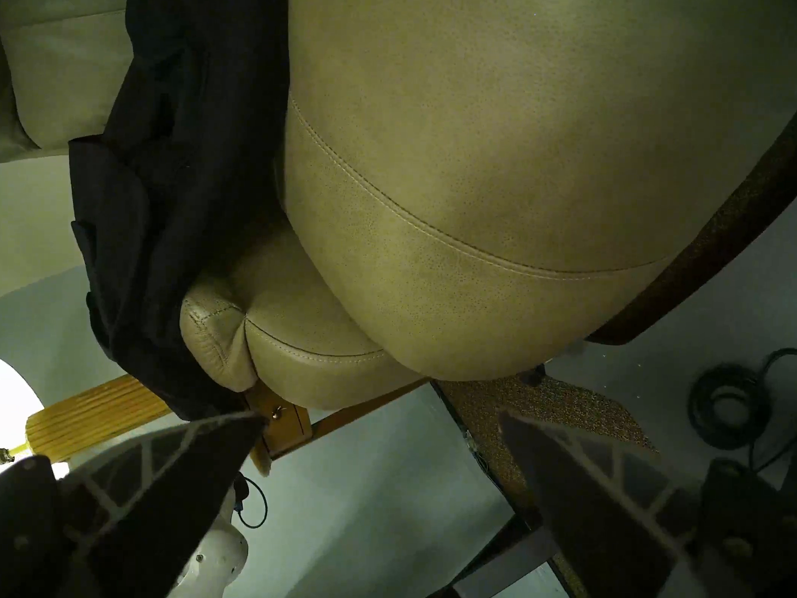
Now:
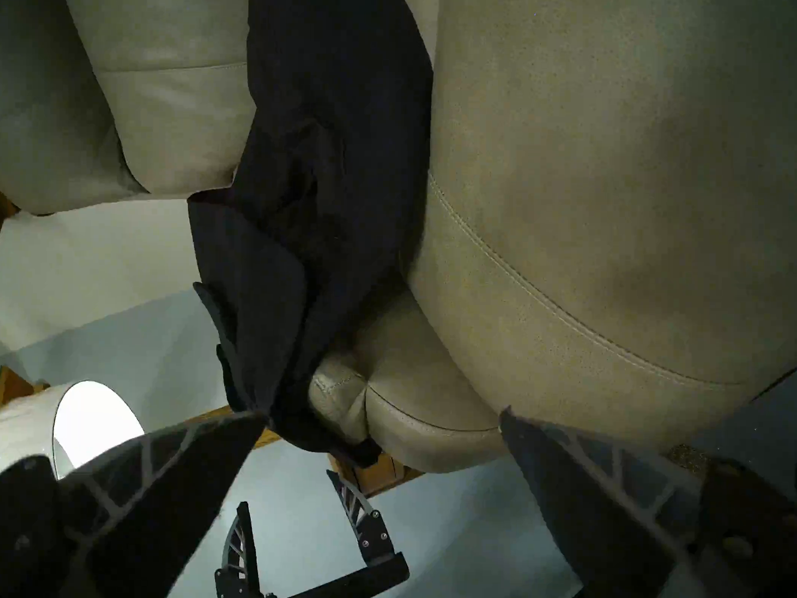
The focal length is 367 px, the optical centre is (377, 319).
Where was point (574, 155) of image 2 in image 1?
[384, 37]
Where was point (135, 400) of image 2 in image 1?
[32, 374]
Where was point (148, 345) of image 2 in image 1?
[47, 322]
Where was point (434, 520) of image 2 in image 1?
[351, 480]
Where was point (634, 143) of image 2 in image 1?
[426, 14]
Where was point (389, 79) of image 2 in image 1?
[247, 0]
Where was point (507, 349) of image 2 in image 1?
[365, 259]
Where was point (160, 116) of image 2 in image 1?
[51, 64]
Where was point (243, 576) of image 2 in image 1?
hidden
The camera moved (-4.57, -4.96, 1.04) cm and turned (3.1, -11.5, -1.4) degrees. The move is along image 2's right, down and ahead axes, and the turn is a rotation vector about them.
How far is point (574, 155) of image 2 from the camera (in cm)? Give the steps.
Match in image 1: (384, 37)
Lens distortion: too large to triangulate
Estimated depth ≈ 14.6 cm
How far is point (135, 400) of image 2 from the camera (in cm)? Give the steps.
Match in image 1: (32, 374)
Lens distortion: too large to triangulate
Estimated depth ≈ 124.7 cm
